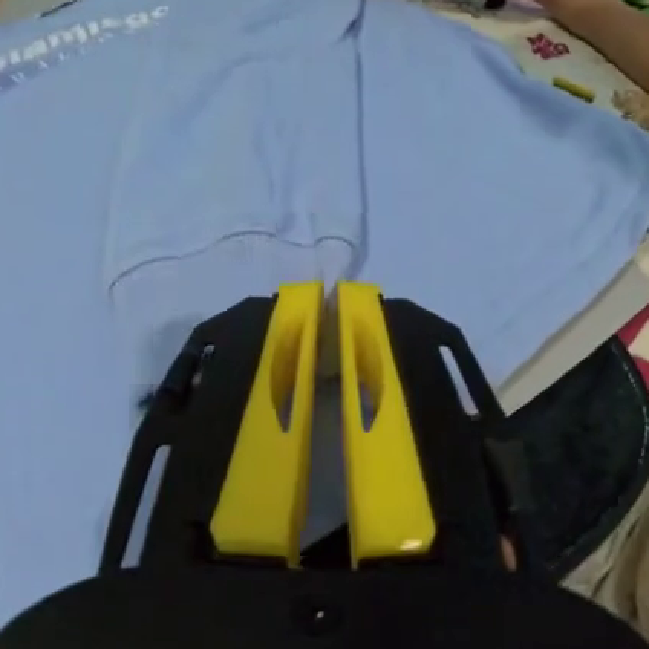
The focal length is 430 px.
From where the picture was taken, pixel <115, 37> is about 15.0 in away.
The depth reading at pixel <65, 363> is 7.7 in.
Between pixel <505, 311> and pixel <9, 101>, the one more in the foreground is pixel <505, 311>.
